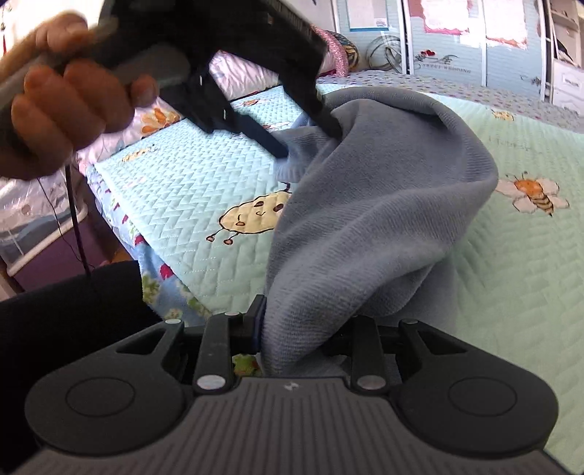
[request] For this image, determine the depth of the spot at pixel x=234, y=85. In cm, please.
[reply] 103.8
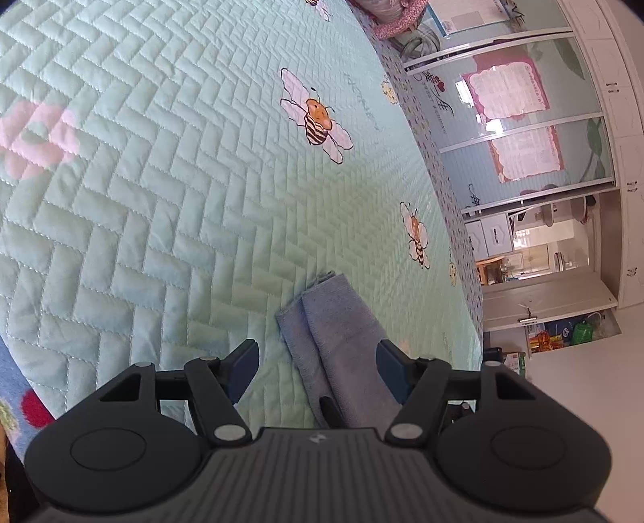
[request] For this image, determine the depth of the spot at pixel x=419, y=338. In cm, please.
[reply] 47.9
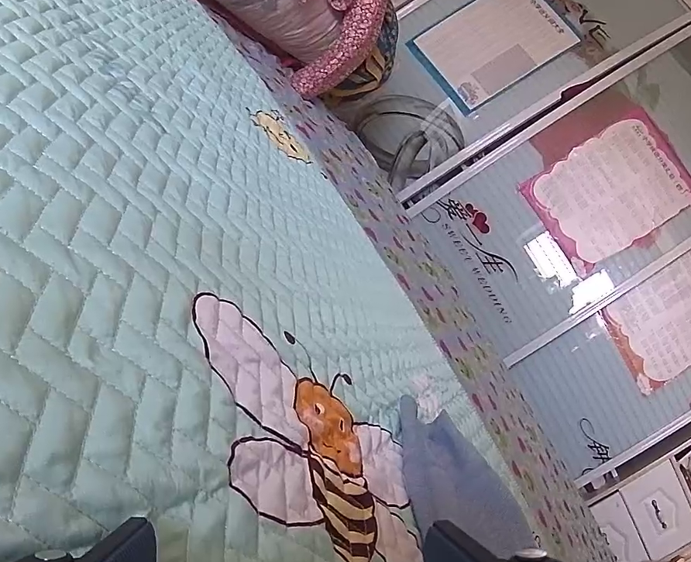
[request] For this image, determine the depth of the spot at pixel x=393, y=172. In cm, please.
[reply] 236.2
